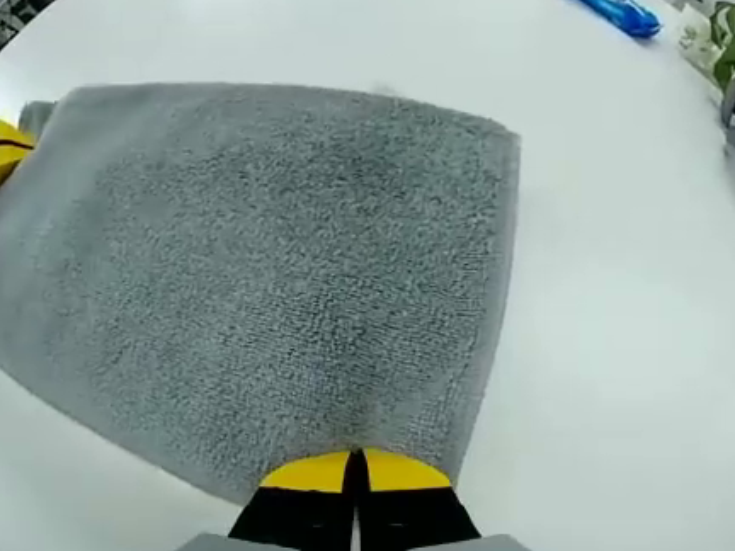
Query: Ranking the spot at (461,454) and the spot at (398,33) by distance from the camera, which comes out farther? Tell me briefly.
Result: The spot at (398,33), by depth.
Query: Ranking the spot at (409,361) and the spot at (169,201) by distance from the camera, which comes out farther? Tell me briefly.
Result: The spot at (169,201), by depth.
Query: Ranking the spot at (448,68) and the spot at (450,441) by distance from the camera, which comes out farther? Tell me briefly.
Result: The spot at (448,68), by depth.
